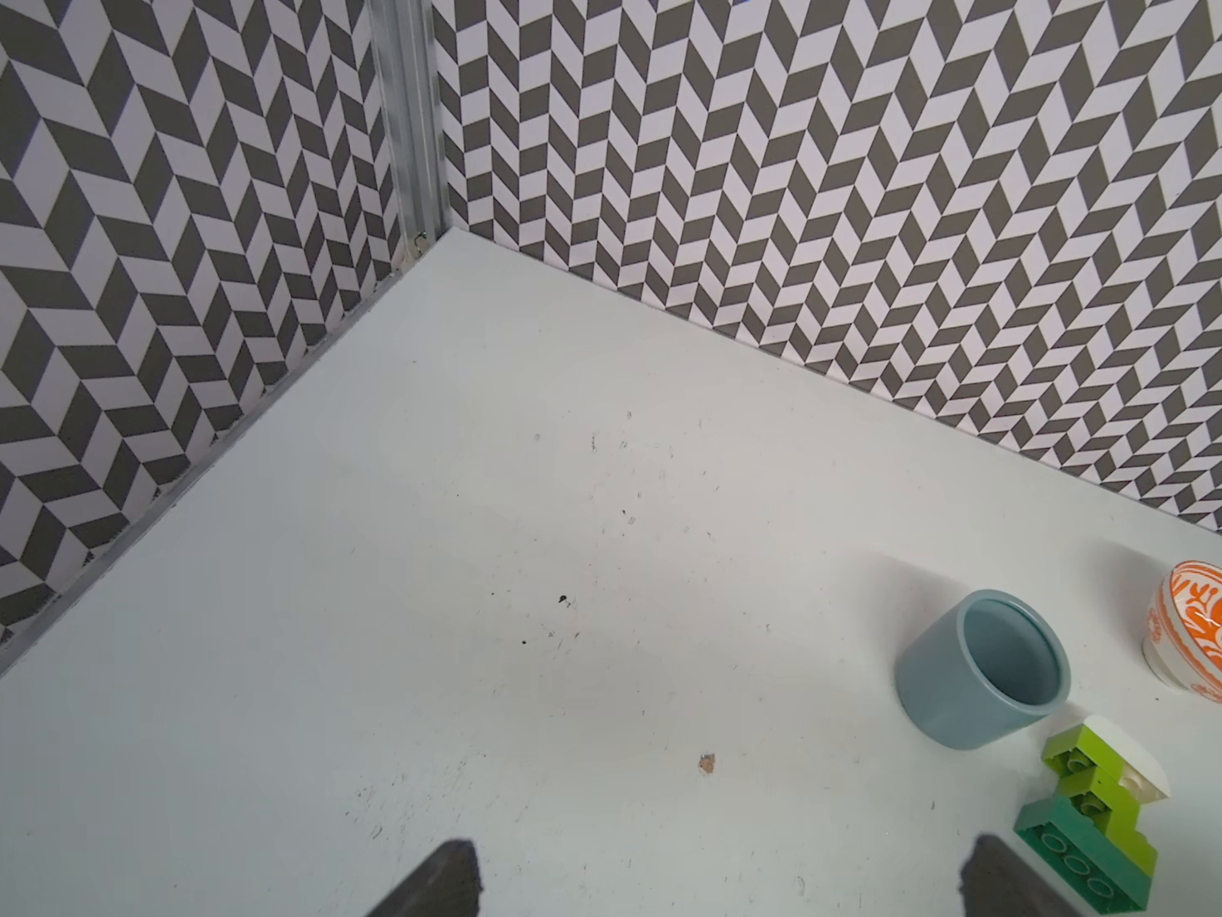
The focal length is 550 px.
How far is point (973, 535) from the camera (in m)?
0.498
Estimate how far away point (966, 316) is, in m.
0.513
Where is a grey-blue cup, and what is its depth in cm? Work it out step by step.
Pixel: (962, 710)
Opposite edges: (919, 727), (1046, 624)
Size in pixels = √((1046 − 919)² + (727 − 624)²) = 164 px
Real size ≈ 10.0 cm
Distance from the camera = focal length × real size / size in pixels = 550 × 10.0 / 164 = 33.5 cm
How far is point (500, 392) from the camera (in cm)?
43.9
